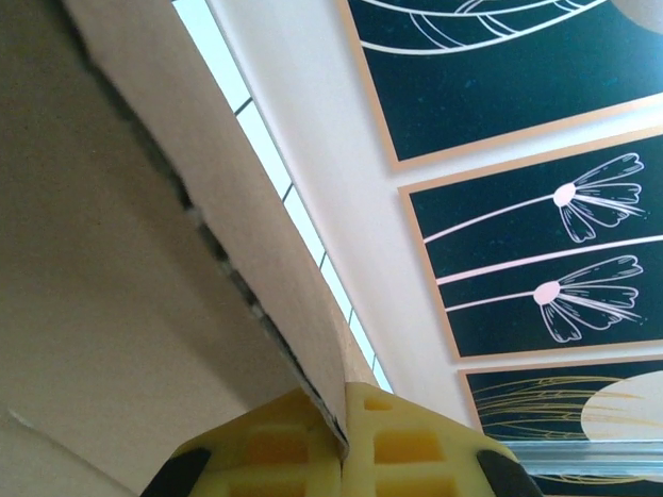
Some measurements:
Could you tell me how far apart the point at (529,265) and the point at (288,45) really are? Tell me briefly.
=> 38.6 cm
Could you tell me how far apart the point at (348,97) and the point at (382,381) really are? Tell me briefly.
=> 43.6 cm
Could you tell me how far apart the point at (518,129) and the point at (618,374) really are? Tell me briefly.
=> 43.3 cm
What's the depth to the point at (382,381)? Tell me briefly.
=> That's 66.5 cm.
